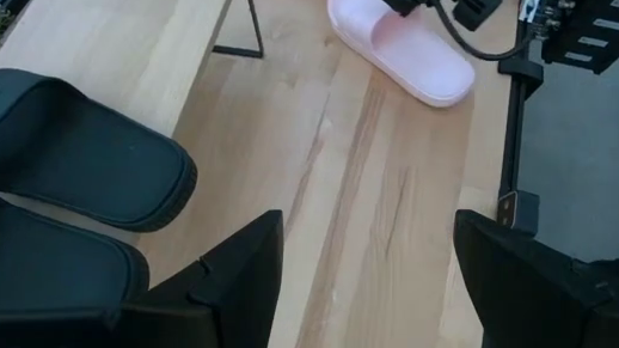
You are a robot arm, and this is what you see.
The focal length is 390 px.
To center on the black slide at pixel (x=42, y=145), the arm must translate left.
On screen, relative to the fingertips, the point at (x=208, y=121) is higher.
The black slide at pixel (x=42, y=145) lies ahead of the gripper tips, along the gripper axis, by 17.3 cm.
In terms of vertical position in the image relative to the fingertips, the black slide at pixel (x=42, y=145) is further up.
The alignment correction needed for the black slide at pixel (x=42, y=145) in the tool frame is 22.8 cm to the left and 3.4 cm down.
